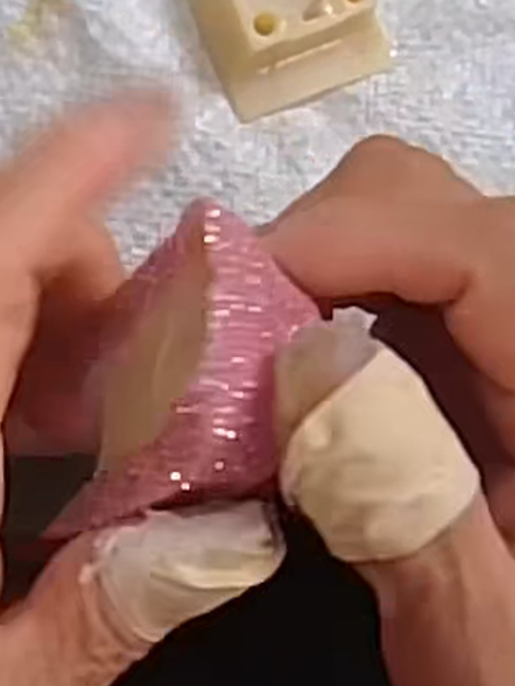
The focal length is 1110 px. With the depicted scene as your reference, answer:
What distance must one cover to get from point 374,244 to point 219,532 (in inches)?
1.79

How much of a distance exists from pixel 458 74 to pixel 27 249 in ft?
0.46

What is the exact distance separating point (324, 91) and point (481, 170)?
4.0 centimetres

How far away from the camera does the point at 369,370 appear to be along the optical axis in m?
0.14

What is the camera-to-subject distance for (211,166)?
23.6 centimetres

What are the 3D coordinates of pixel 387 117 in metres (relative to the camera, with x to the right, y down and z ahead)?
(0.029, -0.051, 0.249)

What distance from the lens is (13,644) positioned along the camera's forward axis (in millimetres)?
162

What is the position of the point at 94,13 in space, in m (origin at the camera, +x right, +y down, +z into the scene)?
(-0.034, -0.069, 0.228)

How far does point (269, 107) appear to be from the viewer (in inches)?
9.50

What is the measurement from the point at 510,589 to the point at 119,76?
132 mm

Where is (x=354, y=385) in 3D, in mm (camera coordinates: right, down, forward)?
(12, 5, 143)

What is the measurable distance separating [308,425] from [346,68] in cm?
12.6

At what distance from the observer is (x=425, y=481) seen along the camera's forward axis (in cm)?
14.7

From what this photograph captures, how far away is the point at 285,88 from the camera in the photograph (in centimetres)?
24.2

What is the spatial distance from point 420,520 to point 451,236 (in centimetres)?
3.9

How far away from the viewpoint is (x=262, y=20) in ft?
0.75

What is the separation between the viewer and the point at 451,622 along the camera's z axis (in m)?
0.15

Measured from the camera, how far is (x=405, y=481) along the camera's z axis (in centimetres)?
14.6
